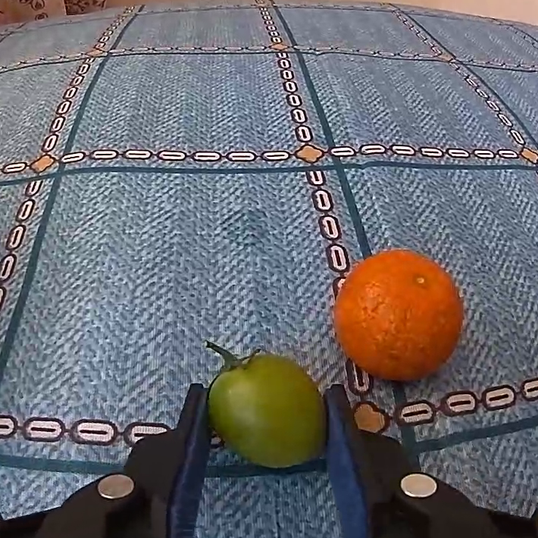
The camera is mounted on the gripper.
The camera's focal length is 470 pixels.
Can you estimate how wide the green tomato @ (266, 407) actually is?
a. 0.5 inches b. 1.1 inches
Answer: b
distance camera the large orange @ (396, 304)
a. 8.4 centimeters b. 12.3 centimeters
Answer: b
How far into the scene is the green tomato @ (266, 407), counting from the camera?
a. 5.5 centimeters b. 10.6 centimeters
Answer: b
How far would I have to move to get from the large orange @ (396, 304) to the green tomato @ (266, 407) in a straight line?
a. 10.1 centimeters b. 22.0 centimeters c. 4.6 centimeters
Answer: c
